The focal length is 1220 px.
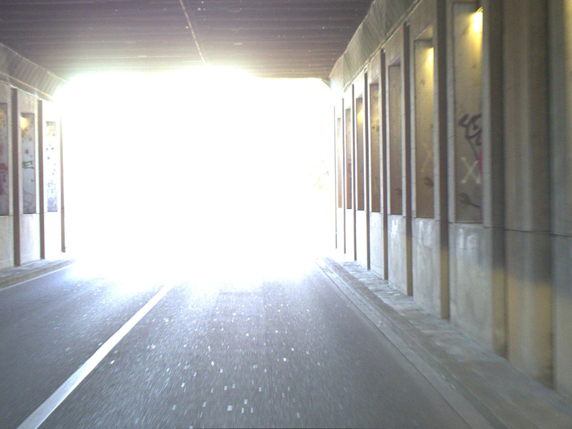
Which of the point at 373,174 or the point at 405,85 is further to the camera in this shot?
the point at 373,174

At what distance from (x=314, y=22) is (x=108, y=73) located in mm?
10132

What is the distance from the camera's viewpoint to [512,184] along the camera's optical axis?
35.1 feet

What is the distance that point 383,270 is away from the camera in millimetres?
22071

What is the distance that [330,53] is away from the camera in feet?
84.7

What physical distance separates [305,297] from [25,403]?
10081mm

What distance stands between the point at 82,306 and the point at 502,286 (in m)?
7.86

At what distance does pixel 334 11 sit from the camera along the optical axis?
20334 mm

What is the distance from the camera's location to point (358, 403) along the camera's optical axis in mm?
9129

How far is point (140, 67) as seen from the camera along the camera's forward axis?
28.9m

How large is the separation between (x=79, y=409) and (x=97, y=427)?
77cm

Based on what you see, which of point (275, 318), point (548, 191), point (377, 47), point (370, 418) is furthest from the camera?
point (377, 47)

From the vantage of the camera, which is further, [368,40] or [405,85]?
[368,40]

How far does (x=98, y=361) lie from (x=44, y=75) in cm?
1783

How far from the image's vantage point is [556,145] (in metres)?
9.29

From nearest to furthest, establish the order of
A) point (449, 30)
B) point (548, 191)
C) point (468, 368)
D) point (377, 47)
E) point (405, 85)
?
point (548, 191)
point (468, 368)
point (449, 30)
point (405, 85)
point (377, 47)

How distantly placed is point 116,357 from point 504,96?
168 inches

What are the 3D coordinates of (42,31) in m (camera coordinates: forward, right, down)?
(21.97, -4.38, -3.27)

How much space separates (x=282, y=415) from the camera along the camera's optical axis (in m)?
8.67

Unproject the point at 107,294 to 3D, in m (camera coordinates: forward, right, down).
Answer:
(19.44, -2.85, 1.26)

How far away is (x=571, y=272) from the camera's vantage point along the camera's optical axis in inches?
329

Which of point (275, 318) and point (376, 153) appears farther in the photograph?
point (376, 153)

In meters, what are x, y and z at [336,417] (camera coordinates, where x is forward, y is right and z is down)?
(8.56, 0.35, 1.40)
